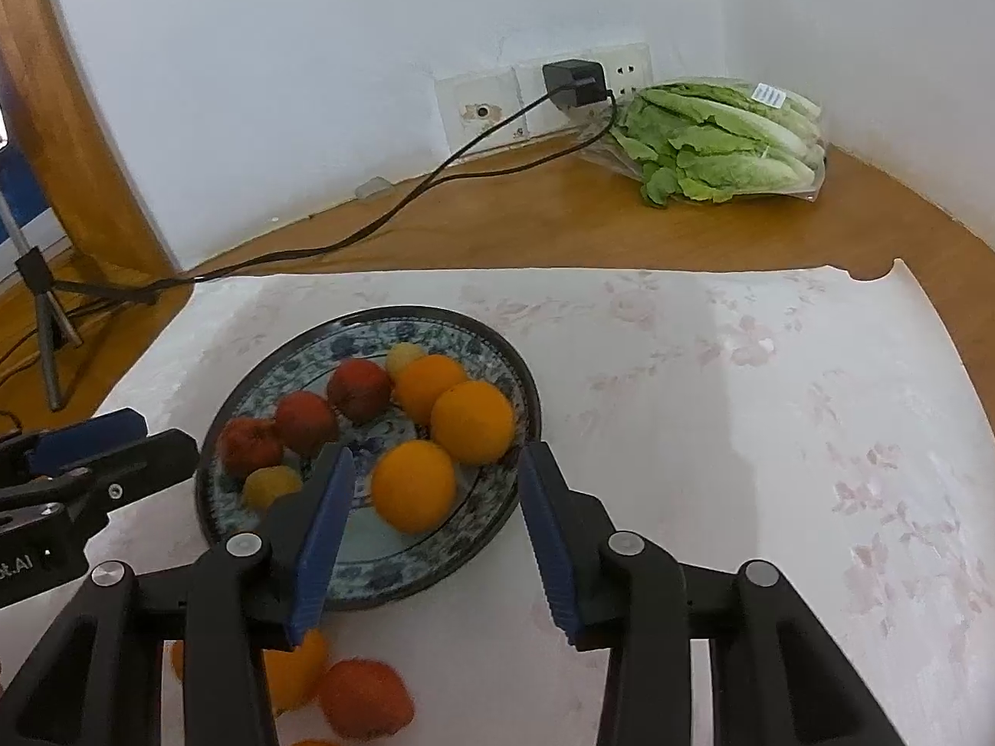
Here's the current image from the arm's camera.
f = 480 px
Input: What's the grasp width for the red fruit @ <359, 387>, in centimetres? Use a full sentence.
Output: To grasp the red fruit @ <359, 387>, the gripper must open about 3.1 centimetres.
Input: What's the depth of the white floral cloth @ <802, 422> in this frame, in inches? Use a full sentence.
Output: The distance between the lens and the white floral cloth @ <802, 422> is 6.7 inches.
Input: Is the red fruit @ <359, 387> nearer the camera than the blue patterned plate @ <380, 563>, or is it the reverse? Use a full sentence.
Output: In the depth comparison of the red fruit @ <359, 387> and the blue patterned plate @ <380, 563>, the closer one is the blue patterned plate.
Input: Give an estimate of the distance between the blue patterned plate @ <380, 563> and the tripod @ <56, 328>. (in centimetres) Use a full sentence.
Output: Going straight from the blue patterned plate @ <380, 563> to the tripod @ <56, 328> covers 44.6 centimetres.
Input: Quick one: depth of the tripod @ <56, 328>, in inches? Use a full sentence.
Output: Relative to the camera, the tripod @ <56, 328> sits at a depth of 15.1 inches.
